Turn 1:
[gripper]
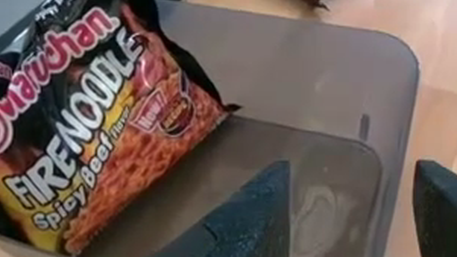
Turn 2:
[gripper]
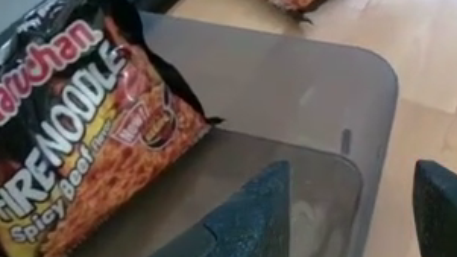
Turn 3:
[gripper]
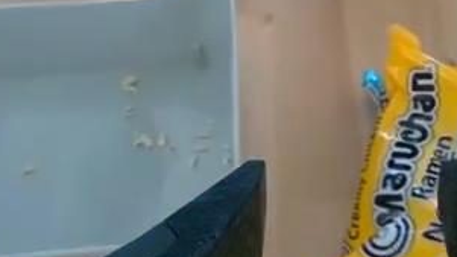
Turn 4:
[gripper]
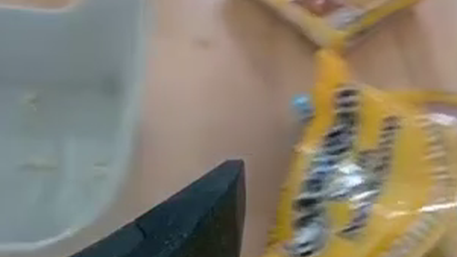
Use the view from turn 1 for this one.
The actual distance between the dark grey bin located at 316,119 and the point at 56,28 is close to 15 cm.
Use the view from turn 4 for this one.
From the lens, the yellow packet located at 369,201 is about 19 cm away.
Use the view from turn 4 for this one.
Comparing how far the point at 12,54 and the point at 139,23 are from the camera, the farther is the point at 12,54.
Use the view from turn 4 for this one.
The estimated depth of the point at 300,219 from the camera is 20 cm.
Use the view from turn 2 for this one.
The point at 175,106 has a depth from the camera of 28 cm.
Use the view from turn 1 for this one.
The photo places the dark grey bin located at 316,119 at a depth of 29 cm.
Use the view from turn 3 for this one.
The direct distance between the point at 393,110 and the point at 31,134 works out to 19 cm.
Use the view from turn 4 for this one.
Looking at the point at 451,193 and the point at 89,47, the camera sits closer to the point at 451,193.
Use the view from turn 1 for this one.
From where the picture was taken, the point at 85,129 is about 24 cm away.
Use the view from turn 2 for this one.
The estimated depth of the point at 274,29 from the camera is 38 cm.
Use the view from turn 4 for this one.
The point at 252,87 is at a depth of 32 cm.
